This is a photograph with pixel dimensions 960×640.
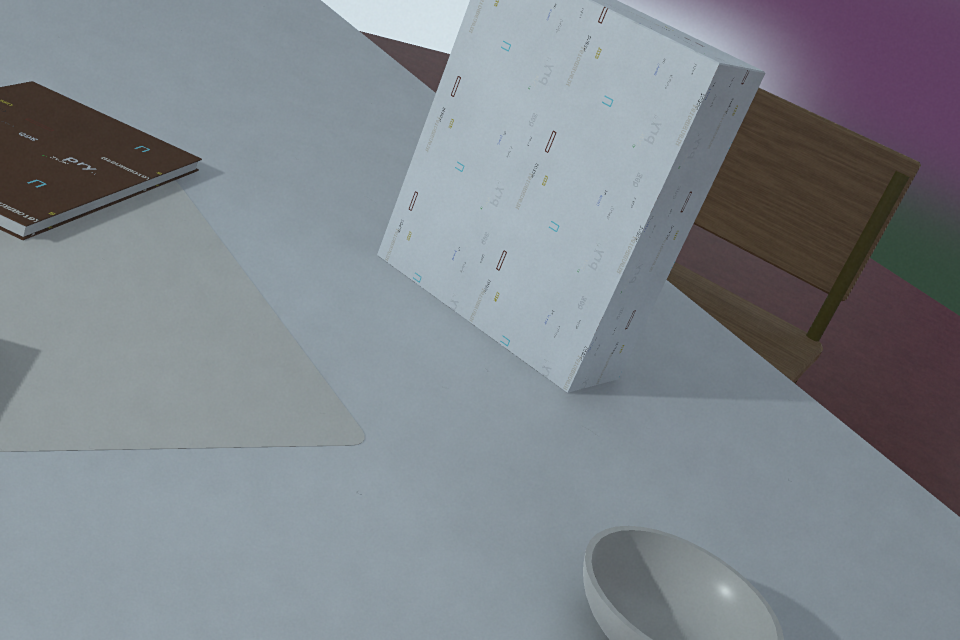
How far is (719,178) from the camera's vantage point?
2.253 meters

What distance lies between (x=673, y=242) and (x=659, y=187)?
0.189 ft

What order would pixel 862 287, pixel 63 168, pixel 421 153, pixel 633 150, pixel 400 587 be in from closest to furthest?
pixel 400 587 → pixel 633 150 → pixel 63 168 → pixel 421 153 → pixel 862 287

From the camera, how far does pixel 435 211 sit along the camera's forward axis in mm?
720

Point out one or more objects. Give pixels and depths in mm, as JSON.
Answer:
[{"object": "book", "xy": [72, 160], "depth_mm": 685}]

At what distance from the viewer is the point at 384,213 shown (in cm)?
83.6

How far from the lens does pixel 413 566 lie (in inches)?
18.34

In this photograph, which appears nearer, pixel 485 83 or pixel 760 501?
pixel 760 501

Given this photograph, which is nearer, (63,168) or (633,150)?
(633,150)

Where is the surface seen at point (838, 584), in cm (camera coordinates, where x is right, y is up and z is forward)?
(18.7, -13.8, 58.6)

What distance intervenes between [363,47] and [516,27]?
2.249 ft

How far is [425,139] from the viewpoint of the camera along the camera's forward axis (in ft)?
2.362

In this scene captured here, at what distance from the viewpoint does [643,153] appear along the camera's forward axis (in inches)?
24.61

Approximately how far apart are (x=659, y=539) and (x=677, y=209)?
0.218m

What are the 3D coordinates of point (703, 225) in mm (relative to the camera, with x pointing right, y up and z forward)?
(455, 192, 2287)

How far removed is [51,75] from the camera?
32.91 inches

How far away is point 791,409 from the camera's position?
78.6 cm

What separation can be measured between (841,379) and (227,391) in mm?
3276
